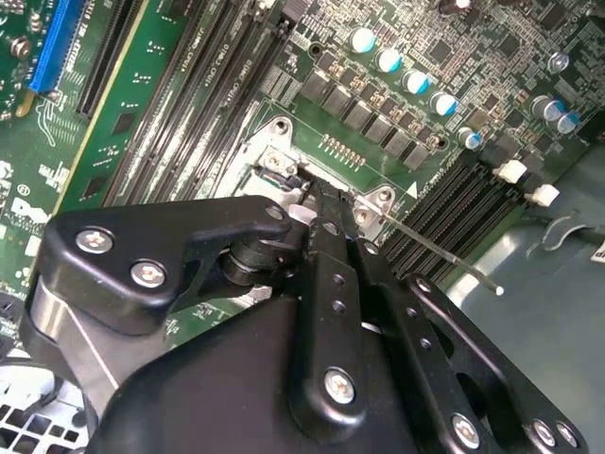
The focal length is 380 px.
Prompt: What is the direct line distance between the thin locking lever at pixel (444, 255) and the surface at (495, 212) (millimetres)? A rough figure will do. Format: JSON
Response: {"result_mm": 31}

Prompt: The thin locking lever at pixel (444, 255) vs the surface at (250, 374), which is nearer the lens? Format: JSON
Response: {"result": "surface at (250, 374)"}

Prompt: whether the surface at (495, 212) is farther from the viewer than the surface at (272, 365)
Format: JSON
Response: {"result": true}

